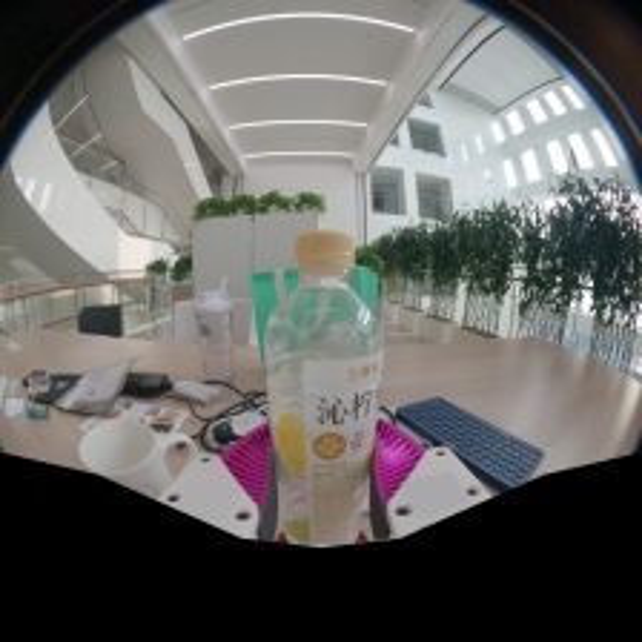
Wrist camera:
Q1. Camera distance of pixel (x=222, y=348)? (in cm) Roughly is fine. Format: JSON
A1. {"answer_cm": 53}

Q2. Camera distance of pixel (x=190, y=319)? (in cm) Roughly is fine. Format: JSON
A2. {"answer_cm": 95}

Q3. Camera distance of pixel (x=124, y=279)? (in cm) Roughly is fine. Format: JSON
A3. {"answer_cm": 348}

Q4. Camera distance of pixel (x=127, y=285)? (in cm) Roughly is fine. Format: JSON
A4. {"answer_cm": 370}

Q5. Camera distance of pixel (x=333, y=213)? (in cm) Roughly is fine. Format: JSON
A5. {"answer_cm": 817}

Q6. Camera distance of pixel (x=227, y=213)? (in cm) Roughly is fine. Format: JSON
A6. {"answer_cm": 279}

